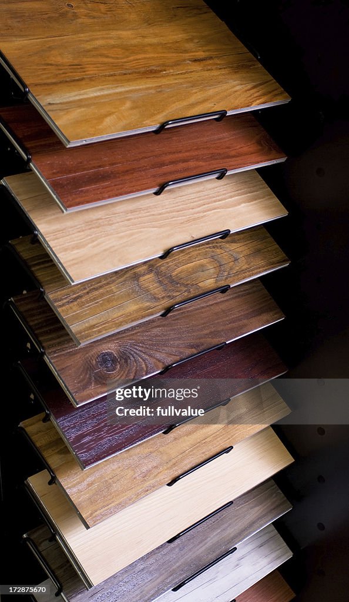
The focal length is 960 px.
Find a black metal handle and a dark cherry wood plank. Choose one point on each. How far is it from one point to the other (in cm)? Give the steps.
Black metal handle: at (193, 179), depth ≈ 114.0 cm
Dark cherry wood plank: at (144, 337), depth ≈ 122.8 cm
Gap in the image plane ≈ 20.2 cm
Depth gap = 122.8 - 114.0 = 8.8 cm
Straight-line distance = sqrt(gap in the image plane^2 + depth gap^2) = sqrt(20.2^2 + 8.8^2) = 22.0 cm
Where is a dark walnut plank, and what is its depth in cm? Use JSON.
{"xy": [151, 281], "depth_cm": 119.5}
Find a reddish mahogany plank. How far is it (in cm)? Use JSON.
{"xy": [120, 437], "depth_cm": 121.5}
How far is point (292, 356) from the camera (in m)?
1.41
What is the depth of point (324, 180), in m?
1.26
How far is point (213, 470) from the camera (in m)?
1.38
